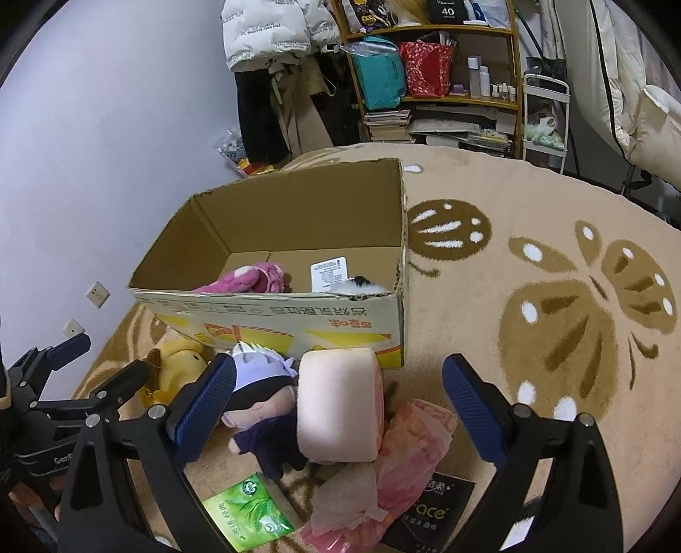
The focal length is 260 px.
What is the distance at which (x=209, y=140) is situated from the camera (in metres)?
0.998

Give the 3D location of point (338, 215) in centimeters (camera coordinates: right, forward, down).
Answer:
(-0.1, 26.7, -7.0)

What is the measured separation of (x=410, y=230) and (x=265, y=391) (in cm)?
23.9

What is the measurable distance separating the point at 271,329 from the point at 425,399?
130 mm

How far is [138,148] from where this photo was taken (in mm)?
739

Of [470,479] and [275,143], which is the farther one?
[275,143]

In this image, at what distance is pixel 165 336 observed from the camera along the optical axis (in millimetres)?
285

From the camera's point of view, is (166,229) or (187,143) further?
(187,143)

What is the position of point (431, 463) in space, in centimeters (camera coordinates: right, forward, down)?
(5.9, 13.1, 11.6)

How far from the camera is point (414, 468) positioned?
0.430 feet

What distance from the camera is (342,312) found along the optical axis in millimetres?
141

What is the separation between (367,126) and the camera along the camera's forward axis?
1.003 metres

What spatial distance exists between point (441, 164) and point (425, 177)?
0.062 metres

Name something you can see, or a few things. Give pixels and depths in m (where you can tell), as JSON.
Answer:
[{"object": "yellow plush", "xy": [179, 366], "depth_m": 0.191}, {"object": "white-haired doll", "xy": [264, 400], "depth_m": 0.176}, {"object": "pink plush", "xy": [251, 277], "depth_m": 0.227}, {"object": "black packet", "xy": [430, 511]}, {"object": "green tissue pack", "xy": [247, 515]}, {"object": "pink roll cushion", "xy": [336, 409], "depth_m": 0.150}]

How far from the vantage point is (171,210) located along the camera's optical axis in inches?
38.54

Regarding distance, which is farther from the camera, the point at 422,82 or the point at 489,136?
the point at 489,136

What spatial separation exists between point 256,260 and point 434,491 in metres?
0.314

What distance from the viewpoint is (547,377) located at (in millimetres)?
161
